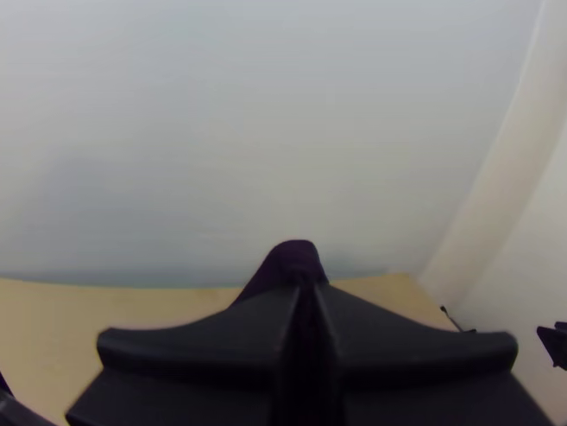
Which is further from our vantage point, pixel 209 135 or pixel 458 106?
pixel 458 106

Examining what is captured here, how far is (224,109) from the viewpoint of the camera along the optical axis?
0.447 meters

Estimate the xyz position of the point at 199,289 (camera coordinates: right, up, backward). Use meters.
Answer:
(-0.176, -0.159, -0.592)

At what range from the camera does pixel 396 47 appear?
49.2cm

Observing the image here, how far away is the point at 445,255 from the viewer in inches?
41.76

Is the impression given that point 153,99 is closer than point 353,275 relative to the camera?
Yes

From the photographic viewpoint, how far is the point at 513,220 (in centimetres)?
132.5

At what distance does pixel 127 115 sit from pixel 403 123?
55.4 cm

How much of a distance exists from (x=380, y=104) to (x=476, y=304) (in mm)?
1779

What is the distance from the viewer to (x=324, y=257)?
29.15 inches

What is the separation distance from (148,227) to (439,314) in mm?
774

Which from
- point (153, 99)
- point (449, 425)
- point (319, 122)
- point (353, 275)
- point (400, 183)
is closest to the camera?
point (449, 425)

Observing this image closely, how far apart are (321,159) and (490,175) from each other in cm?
78.5

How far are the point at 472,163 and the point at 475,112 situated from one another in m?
0.192

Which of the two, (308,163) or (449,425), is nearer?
(449,425)

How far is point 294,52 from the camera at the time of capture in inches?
17.01

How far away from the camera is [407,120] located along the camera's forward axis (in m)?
0.610

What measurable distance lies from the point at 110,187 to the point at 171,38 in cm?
25.2

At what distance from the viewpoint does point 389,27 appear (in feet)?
1.507

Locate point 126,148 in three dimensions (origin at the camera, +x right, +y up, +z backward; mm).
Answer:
(-246, 100, -412)

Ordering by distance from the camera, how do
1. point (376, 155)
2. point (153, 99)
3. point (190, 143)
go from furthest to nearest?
point (376, 155) → point (190, 143) → point (153, 99)

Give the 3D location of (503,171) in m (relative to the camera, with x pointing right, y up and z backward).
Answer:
(0.889, 0.170, -0.962)

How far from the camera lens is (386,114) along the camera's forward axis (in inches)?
22.69
